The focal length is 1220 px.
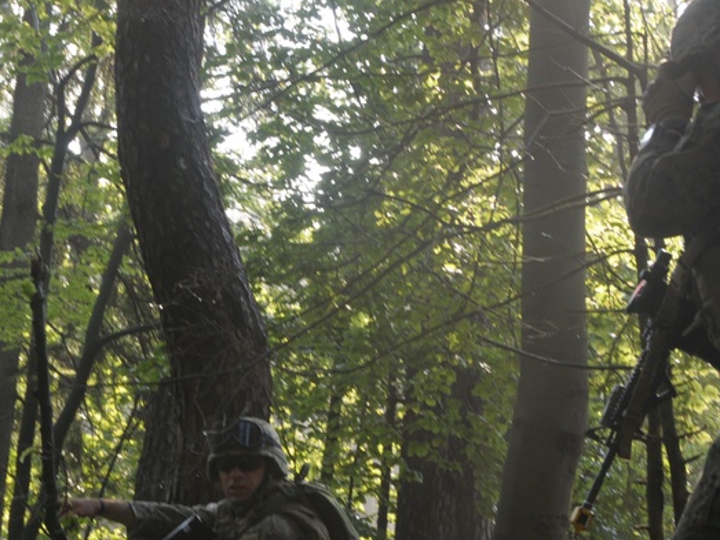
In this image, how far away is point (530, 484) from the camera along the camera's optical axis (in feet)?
18.6

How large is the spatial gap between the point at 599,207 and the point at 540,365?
3358mm

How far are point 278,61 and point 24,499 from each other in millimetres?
5309

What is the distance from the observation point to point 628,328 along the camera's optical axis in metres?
8.22

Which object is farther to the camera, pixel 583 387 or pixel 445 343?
pixel 445 343

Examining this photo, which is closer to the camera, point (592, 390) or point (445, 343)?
point (445, 343)

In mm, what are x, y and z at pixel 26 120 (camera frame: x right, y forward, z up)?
(-4230, 15478, 1897)

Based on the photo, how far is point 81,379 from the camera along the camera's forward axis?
7.57 m

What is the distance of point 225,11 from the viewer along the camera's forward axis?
38.1 ft

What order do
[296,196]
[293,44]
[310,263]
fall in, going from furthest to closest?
[293,44] > [296,196] > [310,263]

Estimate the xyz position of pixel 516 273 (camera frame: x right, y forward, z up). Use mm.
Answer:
(1122, 8676, -25)

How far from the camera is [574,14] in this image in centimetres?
630

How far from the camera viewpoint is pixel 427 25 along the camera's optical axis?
28.1ft

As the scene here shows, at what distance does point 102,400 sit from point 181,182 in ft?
13.5

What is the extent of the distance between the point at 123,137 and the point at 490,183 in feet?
8.71

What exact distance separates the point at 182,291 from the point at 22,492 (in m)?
1.31

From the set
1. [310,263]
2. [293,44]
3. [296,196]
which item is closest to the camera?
[310,263]

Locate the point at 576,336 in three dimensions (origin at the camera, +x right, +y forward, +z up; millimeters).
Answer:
(1070, 6009, -331)

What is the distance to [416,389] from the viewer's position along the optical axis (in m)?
9.82

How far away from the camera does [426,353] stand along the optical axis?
7939mm

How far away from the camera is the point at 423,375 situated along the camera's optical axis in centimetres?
906

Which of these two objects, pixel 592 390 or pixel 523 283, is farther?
pixel 592 390

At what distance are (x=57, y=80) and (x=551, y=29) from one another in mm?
8997
